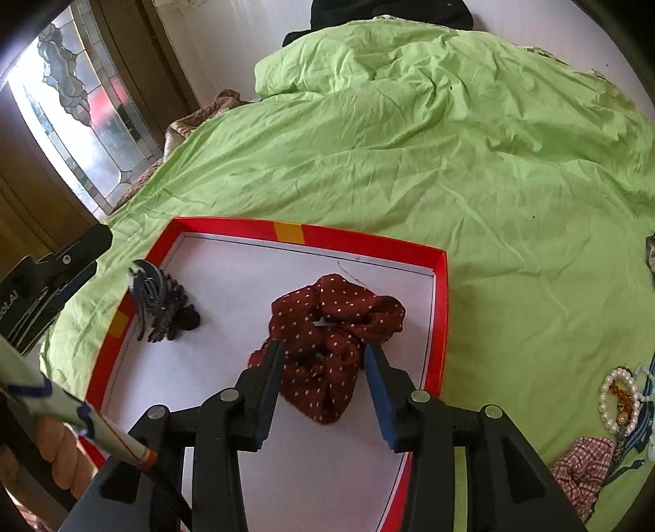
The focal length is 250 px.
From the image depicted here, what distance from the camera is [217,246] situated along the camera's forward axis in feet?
0.76

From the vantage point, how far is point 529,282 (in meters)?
0.16

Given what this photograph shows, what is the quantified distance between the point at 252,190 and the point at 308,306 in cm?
19.1

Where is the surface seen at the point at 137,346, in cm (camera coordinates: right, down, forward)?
(-17.6, 6.1, 18.5)

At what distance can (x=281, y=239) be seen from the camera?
0.694ft

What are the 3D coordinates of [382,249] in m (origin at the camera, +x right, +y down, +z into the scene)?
(0.045, -0.024, 0.185)

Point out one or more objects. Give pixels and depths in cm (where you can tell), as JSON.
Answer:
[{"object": "red-rimmed tray", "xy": [360, 240], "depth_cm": 18.5}, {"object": "red checked scrunchie", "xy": [581, 463]}, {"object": "green bedsheet", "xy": [409, 164], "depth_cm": 26.2}, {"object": "pearl bracelet", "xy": [618, 399]}, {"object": "dark red dotted scrunchie", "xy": [332, 340], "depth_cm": 14.0}]

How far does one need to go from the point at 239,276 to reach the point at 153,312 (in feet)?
0.27

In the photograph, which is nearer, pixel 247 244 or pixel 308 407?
pixel 308 407

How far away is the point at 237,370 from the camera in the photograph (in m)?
0.16

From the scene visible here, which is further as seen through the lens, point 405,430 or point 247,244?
point 247,244

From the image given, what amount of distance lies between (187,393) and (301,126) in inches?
13.04

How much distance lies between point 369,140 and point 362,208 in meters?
0.12

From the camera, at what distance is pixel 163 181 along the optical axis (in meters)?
0.35

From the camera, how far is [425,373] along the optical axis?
0.476ft

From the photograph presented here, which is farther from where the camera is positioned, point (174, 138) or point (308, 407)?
point (174, 138)

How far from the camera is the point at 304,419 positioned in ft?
0.47

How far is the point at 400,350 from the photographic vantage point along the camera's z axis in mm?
157
